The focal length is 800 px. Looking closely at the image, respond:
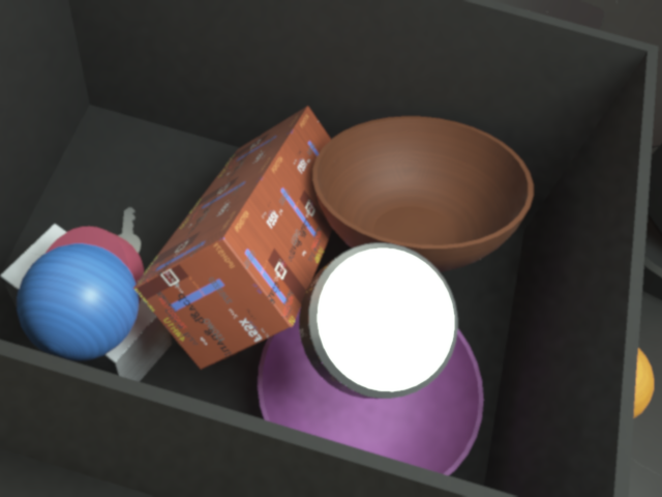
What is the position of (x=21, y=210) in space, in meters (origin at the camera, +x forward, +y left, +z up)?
(0.602, 0.237, 0.029)

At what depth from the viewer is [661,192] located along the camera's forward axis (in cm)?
60.3

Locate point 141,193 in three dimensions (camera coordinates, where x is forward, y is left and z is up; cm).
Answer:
(64.8, 15.5, 4.5)

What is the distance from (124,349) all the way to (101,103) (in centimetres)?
26.1

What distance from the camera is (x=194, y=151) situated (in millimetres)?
674

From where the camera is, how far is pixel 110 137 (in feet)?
2.197

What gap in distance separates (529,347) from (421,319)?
0.153 metres

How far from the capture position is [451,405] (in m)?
0.578

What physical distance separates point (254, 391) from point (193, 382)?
45 millimetres

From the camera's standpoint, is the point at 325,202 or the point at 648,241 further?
the point at 648,241

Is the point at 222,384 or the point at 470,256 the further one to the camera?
the point at 222,384

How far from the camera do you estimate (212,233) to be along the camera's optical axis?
438mm

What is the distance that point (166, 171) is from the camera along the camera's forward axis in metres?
0.661

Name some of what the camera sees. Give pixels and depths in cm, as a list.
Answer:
- can [379,322]: 43.2 cm
- bowl [423,188]: 58.3 cm
- box [244,246]: 42.9 cm
- ball [78,301]: 41.7 cm

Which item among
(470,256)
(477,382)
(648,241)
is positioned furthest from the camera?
(648,241)

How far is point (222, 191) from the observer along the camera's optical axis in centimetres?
51.8

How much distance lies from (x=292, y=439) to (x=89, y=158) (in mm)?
392

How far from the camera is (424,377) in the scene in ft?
1.420
